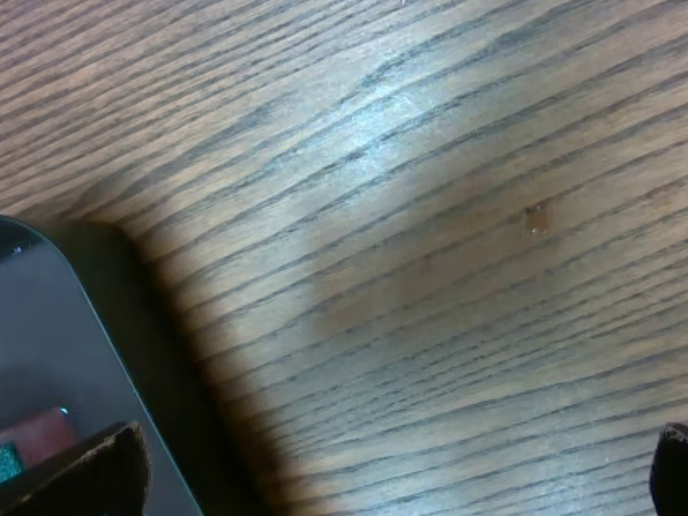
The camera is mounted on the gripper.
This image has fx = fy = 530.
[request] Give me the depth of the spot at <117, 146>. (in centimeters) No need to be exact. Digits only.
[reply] 19
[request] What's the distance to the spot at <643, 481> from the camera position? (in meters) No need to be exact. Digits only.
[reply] 0.18
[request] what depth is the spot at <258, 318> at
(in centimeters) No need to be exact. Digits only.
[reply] 19
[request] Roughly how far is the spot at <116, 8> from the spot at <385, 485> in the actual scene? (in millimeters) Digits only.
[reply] 188
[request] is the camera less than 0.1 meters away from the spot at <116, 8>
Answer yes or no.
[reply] No.
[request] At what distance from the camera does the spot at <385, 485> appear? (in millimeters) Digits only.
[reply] 195
